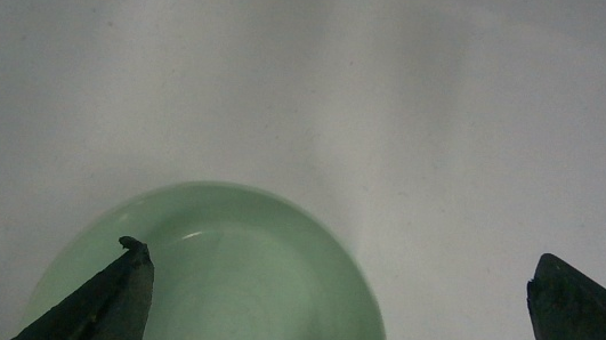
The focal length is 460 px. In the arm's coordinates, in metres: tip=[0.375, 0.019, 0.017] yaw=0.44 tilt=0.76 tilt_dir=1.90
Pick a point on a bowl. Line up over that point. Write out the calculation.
Bowl: at (259, 321)
Where the gripper would land: (300, 262)
Error right in the image ≈ -0.016 m
Error up in the image ≈ -0.025 m
Image right, in the arm's axes = (cos(yaw), sin(yaw)) = (cos(0.44), sin(0.44)) = (0.905, 0.426)
Image up, in the arm's axes = (-sin(yaw), cos(yaw)) = (-0.426, 0.905)
Move = error right · image right + error up · image up = -0.016 · (0.905, 0.426) + (-0.025) · (-0.426, 0.905) = (-0.004, -0.029) m
Goal = tip + move = (0.375, 0.019) + (-0.004, -0.029) = (0.371, -0.010) m
Distance to move = √((-0.004)² + (-0.029)²) = 0.029 m
Already lined up (within 0.02 m)? 0.029 ≥ 0.02, so no
